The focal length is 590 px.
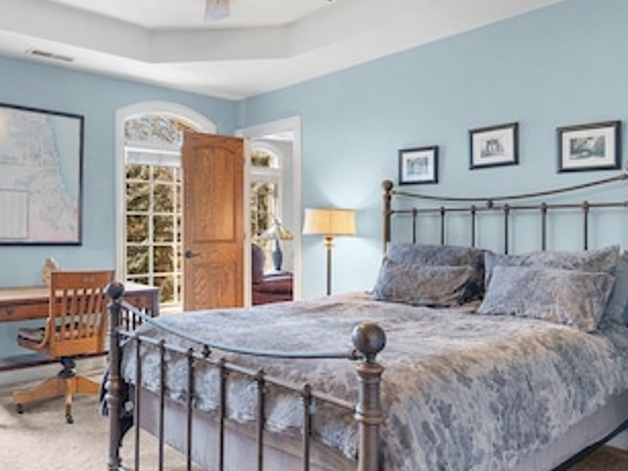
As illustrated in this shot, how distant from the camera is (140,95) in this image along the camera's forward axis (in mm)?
5246

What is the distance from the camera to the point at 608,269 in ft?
10.9

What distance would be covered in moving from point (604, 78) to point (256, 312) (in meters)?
2.44

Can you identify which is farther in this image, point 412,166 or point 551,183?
point 412,166

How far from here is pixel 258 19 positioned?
4.58 meters

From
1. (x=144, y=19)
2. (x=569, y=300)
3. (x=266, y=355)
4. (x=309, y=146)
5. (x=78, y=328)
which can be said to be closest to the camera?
(x=266, y=355)

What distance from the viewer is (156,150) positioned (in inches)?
227

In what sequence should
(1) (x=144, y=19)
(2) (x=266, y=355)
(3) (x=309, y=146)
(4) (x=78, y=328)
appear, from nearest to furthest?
(2) (x=266, y=355) < (4) (x=78, y=328) < (1) (x=144, y=19) < (3) (x=309, y=146)

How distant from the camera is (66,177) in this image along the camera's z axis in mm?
4734

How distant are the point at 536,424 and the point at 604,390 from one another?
0.75 meters

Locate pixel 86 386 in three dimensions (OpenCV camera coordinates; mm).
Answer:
(-1593, 1050, 3901)

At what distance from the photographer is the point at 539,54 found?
13.1 ft

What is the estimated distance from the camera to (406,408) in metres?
1.78

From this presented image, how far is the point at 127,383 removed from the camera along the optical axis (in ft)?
9.26

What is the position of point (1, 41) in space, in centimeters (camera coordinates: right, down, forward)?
(-227, -140, 406)

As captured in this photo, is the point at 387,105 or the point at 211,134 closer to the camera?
the point at 387,105

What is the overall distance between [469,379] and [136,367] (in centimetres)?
151

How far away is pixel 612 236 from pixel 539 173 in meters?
0.59

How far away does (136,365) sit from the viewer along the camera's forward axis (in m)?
2.69

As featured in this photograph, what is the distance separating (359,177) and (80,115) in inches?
94.7

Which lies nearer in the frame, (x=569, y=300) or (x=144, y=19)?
(x=569, y=300)

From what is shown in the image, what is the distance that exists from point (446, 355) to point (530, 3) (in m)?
2.64

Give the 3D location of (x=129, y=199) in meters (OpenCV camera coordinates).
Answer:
(-1.83, -0.35, 5.63)
